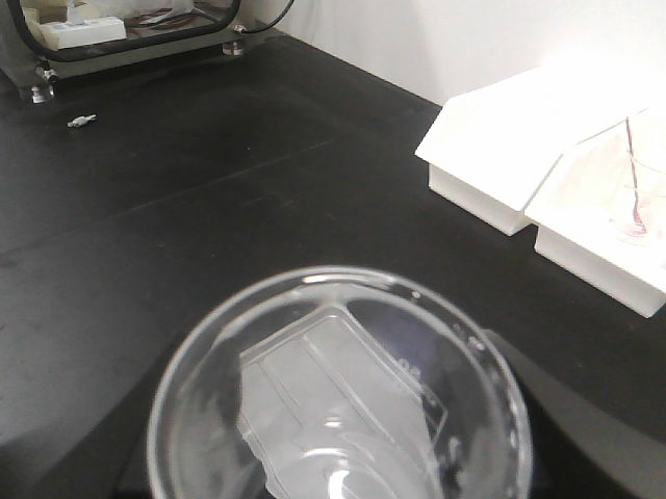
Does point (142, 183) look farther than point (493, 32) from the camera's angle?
No

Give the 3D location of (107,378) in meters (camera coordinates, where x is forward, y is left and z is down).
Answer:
(0.434, 0.187, 0.120)

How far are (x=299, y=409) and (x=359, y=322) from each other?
35mm

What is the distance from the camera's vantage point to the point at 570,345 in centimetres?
46.7

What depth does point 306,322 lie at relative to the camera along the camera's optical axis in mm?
110

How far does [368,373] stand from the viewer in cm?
11.8

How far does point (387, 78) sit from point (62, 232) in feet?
2.030

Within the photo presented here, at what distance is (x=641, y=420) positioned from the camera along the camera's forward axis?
0.408m

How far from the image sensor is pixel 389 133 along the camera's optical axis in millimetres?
795

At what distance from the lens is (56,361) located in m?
0.447

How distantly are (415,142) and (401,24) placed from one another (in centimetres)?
24.7

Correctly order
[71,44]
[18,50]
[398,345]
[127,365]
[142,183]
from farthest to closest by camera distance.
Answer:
[71,44] > [18,50] > [142,183] > [127,365] > [398,345]

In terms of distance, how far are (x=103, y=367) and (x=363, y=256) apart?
0.272 metres

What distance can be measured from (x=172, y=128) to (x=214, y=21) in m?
0.331

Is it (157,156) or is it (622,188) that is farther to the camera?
(157,156)

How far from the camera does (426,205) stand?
64.3 cm

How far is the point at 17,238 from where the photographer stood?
1.894 ft

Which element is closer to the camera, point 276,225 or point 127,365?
point 127,365

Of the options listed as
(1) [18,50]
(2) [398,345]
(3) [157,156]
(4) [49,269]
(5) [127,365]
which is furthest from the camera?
(1) [18,50]

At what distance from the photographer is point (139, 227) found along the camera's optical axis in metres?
0.597

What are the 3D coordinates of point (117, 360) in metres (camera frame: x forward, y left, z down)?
(0.450, 0.186, 0.109)

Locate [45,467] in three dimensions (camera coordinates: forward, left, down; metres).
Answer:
(0.375, 0.206, 0.167)

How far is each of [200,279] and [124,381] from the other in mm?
129
